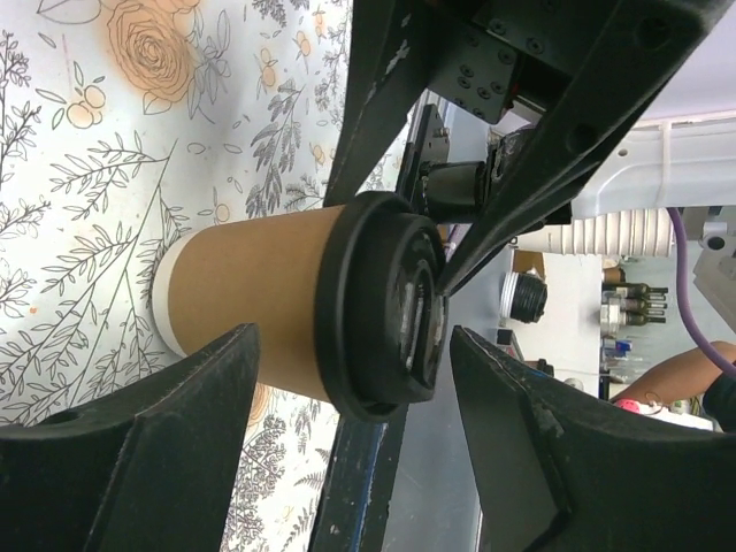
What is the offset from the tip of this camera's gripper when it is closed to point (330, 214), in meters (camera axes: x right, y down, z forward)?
(-0.009, -0.041, 0.012)

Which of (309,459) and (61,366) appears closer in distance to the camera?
(61,366)

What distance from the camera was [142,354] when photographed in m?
0.191

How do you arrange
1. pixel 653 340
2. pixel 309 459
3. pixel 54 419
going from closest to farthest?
1. pixel 54 419
2. pixel 309 459
3. pixel 653 340

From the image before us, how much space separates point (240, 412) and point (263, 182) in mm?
161

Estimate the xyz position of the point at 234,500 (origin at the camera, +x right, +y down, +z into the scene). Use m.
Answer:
(-0.067, 0.119, 0.241)

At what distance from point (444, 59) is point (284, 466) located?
0.793 feet

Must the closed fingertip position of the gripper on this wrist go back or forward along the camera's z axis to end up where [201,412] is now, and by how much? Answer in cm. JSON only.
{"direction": "back", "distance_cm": 5.3}

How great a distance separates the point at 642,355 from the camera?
89.88 inches

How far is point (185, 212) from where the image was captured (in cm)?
20.9

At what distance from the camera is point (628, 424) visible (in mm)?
69

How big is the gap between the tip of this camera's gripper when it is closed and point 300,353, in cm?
1.9

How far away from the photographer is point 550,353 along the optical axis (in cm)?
223.2

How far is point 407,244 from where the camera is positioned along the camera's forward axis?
153 millimetres

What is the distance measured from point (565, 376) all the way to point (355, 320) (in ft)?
7.575

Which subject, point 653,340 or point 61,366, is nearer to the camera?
point 61,366

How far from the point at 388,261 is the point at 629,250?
728 mm

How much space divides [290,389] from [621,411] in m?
0.117

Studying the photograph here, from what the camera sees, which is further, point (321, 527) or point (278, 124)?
point (321, 527)

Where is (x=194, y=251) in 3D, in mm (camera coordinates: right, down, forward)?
(-68, -12, 187)

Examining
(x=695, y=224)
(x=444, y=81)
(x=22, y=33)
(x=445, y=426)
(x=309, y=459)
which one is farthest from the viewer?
(x=695, y=224)

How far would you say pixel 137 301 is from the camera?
0.619 feet

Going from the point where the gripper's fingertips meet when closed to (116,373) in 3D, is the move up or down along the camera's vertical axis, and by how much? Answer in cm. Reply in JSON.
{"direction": "down", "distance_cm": 2.0}

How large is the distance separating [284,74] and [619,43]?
0.662 ft

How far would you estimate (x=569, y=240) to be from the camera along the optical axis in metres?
0.766

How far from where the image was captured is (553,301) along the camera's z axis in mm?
2358

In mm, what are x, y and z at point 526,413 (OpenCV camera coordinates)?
(31, 25, 83)
